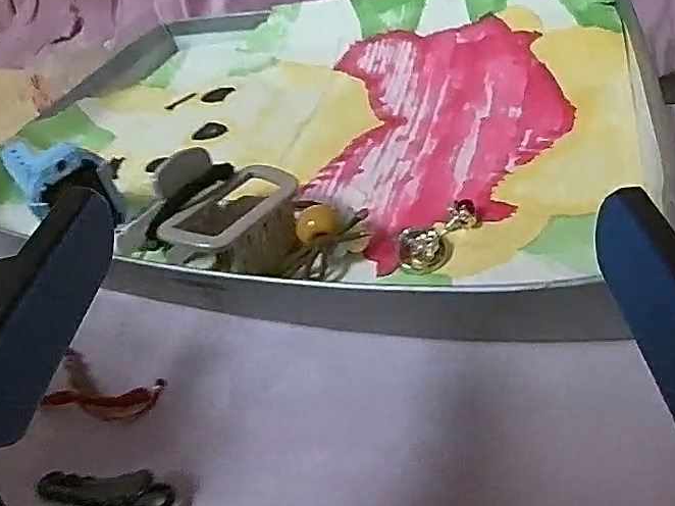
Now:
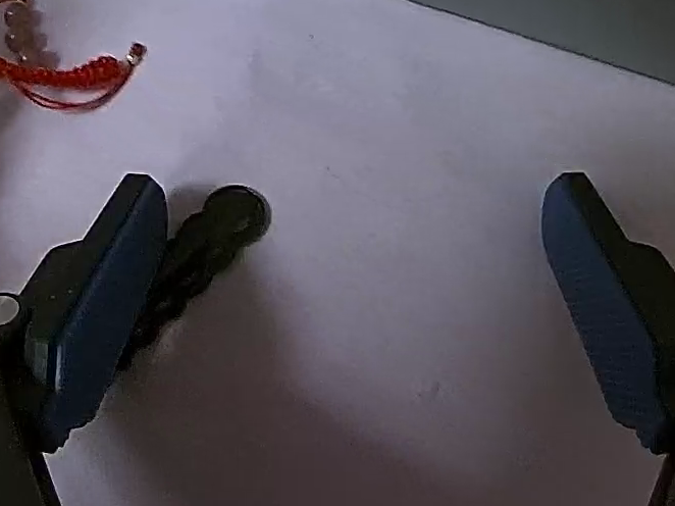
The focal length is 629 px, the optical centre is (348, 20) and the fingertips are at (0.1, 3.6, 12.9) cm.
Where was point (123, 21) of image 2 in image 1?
[147, 365]
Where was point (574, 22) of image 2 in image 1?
[428, 322]
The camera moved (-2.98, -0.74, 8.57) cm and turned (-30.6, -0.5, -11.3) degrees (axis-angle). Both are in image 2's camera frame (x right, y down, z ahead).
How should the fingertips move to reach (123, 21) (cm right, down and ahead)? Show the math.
Match in image 1: (147, 365)
Lens distortion: too large to triangulate
Depth ≈ 15.6 cm
Right of the camera ≈ -5.8 cm
Down from the camera ≈ 0.0 cm
From the fingertips = (right, down, depth) − fingertips = (-5.8, 0.0, 15.6) − (0.1, 3.6, 12.9) = (-5.9, -3.6, 2.7) cm
If I closed now, would that point be between the fingertips? no
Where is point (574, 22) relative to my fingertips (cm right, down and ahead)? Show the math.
Match in image 1: (428, 322)
Lens distortion: large, but it has little effect on this depth
With the camera's turn undone = (428, 322) rotated by (30.6, 0.5, 11.3) degrees = (402, -23)
Disparity in x = 402 − 574 = -172 px
Pixels from centre = 402 − 348 = 54 px
Depth = (focal length × move right − pixels from centre × move ahead) ÷ disparity = (629 × (-2.98) − 54 × 8.57) ÷ (-172) = (-1874.42 − 462.78) ÷ (-172) = -2337.2 ÷ (-172) = 13.6 cm
Right of the camera ≈ 5.1 cm
Down from the camera ≈ 0.1 cm
From the fingertips = (right, down, depth) − fingertips = (5.1, 0.1, 13.6) − (0.1, 3.6, 12.9) = (5.0, -3.5, 0.7) cm
If I closed now, would that point be between the fingertips? no
